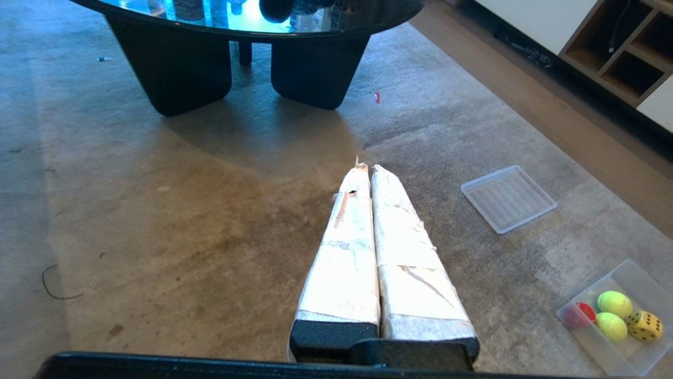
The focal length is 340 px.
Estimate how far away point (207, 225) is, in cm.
81.5
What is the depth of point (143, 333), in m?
0.65
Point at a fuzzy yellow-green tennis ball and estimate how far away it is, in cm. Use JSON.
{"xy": [615, 304], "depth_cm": 81.5}
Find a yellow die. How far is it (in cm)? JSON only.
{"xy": [643, 322], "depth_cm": 79.9}
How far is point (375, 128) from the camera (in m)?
1.14
